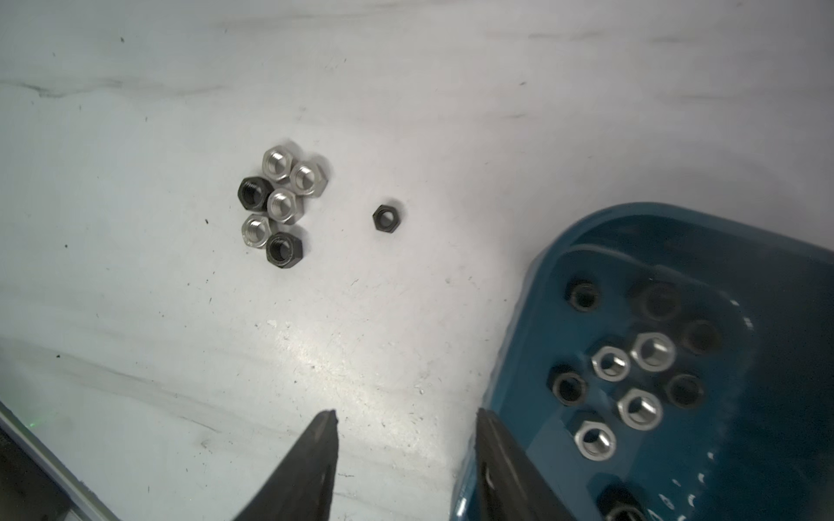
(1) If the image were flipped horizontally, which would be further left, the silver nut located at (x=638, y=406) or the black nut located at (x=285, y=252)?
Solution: The silver nut
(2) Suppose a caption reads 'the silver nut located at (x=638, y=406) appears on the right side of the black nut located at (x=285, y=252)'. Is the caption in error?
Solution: No
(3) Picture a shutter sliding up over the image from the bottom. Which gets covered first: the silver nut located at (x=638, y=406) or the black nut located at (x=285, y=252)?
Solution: The silver nut
